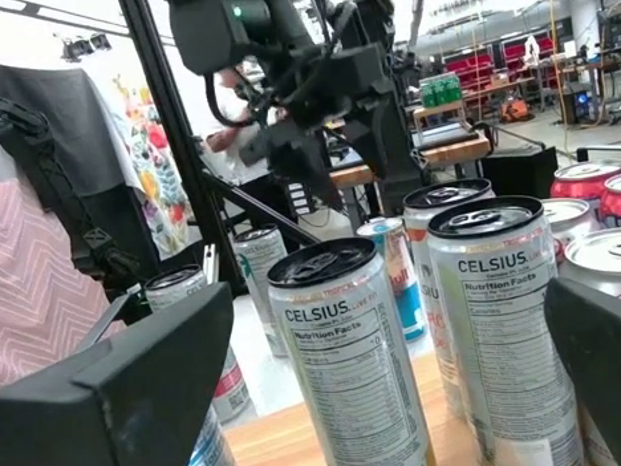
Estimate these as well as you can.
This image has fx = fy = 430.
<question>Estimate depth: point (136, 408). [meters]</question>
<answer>about 0.070 m</answer>
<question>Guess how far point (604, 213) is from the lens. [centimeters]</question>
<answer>about 27.0 cm</answer>
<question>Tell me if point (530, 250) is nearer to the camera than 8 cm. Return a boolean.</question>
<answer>false</answer>
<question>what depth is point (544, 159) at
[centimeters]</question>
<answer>about 117.3 cm</answer>
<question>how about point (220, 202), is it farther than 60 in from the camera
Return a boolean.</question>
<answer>false</answer>
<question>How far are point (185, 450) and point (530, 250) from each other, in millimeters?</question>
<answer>about 156 mm</answer>
